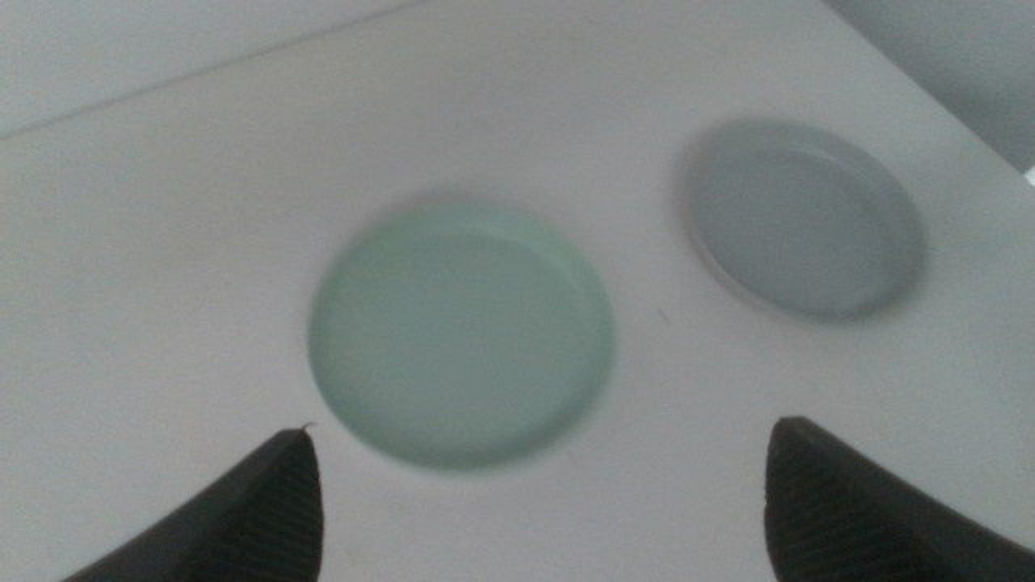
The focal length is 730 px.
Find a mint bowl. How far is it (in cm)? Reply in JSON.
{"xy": [461, 335], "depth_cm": 47.9}
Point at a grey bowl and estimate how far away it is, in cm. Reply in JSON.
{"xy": [802, 219], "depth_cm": 57.3}
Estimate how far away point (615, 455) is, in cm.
45.2
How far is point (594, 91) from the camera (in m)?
0.628
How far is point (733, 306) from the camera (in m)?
0.523
